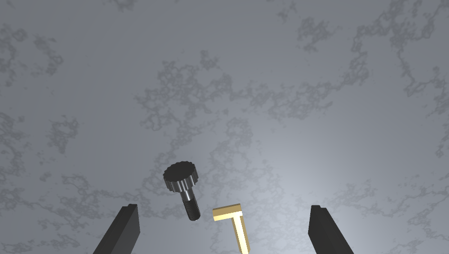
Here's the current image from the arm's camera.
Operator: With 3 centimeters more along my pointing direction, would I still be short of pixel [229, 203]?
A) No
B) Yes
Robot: A) No
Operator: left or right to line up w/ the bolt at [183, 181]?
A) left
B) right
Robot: A) left
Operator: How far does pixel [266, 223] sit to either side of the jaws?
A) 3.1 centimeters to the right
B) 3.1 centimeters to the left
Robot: A) 3.1 centimeters to the right
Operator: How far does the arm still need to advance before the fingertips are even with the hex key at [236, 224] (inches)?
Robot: 0.3 inches
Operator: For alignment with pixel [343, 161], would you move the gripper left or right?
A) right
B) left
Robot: A) right
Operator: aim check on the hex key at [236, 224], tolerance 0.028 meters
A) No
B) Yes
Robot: B) Yes
